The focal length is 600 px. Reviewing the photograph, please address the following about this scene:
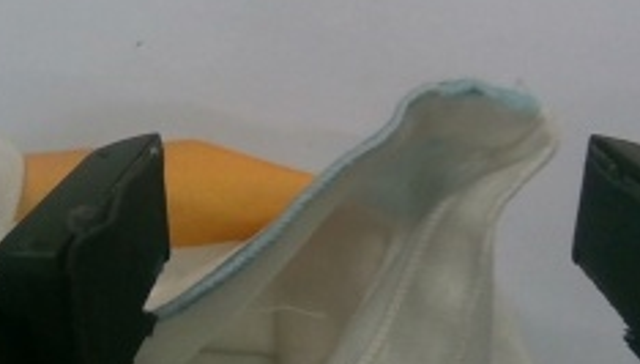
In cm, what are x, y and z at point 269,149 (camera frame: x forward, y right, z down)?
(22.8, -1.9, -1.3)

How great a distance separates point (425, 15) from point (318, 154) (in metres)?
0.075

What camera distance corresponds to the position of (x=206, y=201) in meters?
0.194

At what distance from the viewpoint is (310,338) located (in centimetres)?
18.3

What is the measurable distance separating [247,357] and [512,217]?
0.100m

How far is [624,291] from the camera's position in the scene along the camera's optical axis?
0.087m

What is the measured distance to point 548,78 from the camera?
0.223m

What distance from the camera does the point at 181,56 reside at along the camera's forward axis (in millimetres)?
250

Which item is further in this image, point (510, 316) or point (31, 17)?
point (31, 17)

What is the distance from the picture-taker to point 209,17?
256 mm

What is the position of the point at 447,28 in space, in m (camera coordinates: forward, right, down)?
(0.237, 0.052, -0.062)

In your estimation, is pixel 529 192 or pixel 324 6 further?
pixel 324 6

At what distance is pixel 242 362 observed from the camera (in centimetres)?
19.2

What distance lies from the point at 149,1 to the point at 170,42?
0.027 m

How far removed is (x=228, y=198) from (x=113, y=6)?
0.419 ft

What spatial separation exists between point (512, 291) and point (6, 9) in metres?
0.252

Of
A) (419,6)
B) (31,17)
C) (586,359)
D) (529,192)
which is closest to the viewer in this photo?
(586,359)

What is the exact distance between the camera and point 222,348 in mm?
193

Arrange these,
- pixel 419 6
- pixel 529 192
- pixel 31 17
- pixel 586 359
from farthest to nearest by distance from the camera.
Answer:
pixel 31 17
pixel 419 6
pixel 529 192
pixel 586 359

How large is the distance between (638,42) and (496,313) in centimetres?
12.0

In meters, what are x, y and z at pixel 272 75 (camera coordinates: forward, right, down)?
(0.240, -0.019, -0.044)

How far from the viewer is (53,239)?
67 mm

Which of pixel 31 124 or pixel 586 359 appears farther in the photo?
pixel 31 124
